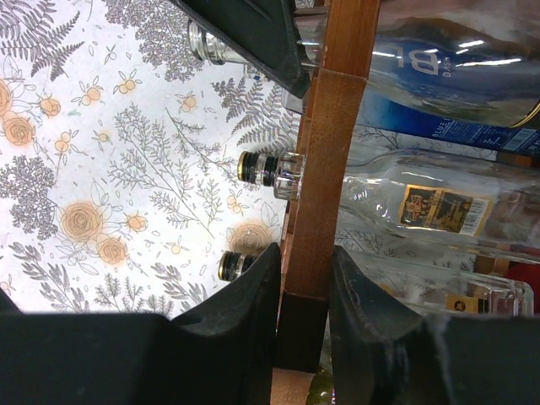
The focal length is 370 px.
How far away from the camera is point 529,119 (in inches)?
7.46

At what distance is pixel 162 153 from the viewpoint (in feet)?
1.249

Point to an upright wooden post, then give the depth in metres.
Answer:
[316,211], 0.125 metres

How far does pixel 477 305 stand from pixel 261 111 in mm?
270

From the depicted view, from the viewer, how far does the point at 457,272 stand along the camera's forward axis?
0.314 metres

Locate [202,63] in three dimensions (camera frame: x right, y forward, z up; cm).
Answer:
(-6.6, 37.1, 13.8)

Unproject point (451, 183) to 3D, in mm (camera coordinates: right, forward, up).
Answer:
(114, 217, 12)

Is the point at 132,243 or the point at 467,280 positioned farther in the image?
the point at 132,243

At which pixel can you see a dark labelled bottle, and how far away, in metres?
(536, 67), 0.170 metres

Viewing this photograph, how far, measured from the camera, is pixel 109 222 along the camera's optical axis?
38.9 cm

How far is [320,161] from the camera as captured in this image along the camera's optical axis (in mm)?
124

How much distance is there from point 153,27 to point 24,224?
0.779ft

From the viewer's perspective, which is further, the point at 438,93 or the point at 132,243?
the point at 132,243

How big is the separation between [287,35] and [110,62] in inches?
9.79

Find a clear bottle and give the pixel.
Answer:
[451, 207]

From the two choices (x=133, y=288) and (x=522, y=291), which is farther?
(x=133, y=288)

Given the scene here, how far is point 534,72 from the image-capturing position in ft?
0.560

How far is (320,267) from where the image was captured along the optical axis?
0.410ft

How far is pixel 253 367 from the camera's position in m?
0.079

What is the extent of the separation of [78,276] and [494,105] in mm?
402
